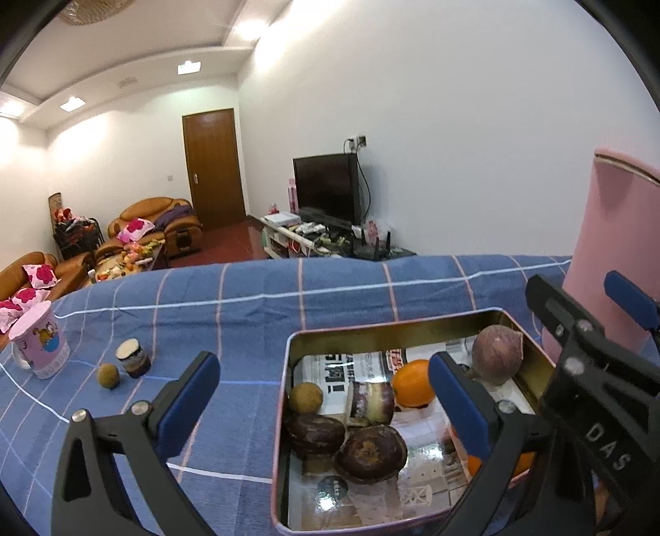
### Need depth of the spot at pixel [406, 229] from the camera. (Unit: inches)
Approx. 52.5 inches.

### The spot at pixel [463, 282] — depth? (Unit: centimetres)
Approx. 24.3 centimetres.

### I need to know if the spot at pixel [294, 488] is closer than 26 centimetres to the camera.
Yes.

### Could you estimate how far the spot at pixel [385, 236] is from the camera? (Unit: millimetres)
Approx. 1384 millimetres.

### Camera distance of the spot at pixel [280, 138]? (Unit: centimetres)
Approx. 237.3 centimetres.

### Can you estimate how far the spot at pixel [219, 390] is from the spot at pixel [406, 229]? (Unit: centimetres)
Approx. 132.2 centimetres.

